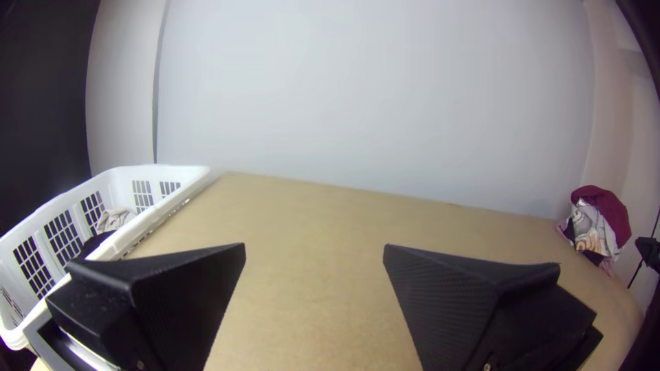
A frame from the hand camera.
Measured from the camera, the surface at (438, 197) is 67.0 centimetres away.
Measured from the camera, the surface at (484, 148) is 59.2 centimetres away.
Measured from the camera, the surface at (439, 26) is 48.4 centimetres away.
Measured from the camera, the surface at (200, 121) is 67.8 centimetres away.
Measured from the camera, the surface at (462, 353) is 4.6 centimetres away.
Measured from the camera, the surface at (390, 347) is 18.4 centimetres away.
